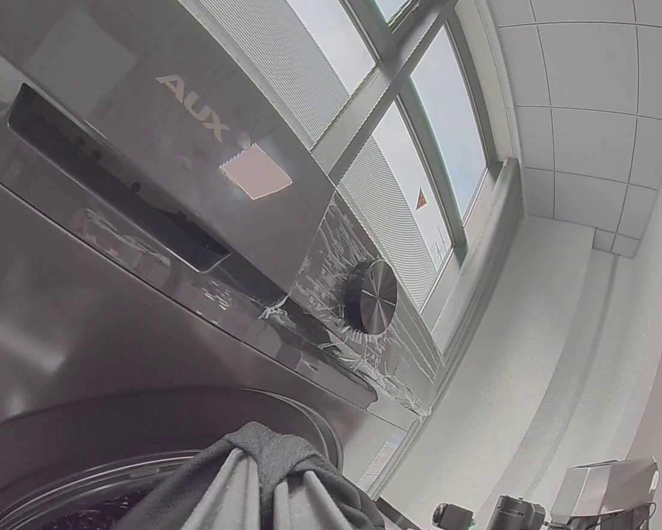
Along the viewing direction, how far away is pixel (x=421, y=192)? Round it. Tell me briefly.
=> About 72in from the camera.
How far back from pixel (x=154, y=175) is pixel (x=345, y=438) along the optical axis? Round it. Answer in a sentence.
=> Pixel (x=345, y=438) is farther by 7in.
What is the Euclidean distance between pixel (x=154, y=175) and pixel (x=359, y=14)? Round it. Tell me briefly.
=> Somewhere around 58in.
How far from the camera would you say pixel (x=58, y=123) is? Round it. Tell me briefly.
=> Somewhere near 4in.
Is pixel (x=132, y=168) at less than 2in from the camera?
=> No
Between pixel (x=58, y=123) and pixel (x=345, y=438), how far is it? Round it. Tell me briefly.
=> Approximately 14in.
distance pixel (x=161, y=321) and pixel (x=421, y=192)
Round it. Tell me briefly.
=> Close to 73in.
